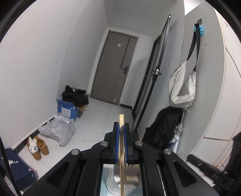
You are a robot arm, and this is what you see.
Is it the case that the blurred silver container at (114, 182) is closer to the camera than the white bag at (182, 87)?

Yes.

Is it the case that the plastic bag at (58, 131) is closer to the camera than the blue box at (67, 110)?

Yes.

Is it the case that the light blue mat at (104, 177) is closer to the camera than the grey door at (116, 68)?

Yes.

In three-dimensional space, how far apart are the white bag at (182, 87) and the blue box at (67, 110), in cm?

133.3 cm

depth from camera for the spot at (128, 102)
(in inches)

It's about 101.8 in away.

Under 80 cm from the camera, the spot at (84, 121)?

No.

